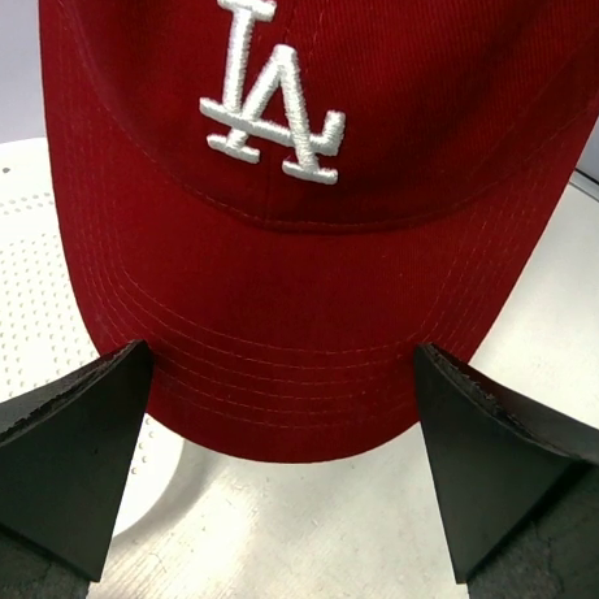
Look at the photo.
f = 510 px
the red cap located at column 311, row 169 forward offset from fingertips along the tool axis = 0.8 cm
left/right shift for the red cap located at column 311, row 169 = right 0.7 cm
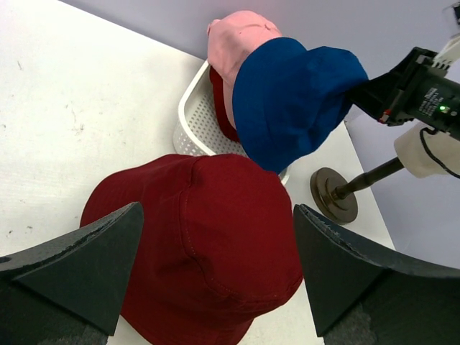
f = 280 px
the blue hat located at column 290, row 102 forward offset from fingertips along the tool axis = 26.3 cm
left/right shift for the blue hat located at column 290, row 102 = right 9.1 cm
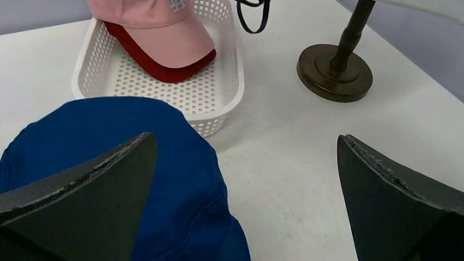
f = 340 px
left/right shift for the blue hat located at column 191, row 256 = left 3.8 cm
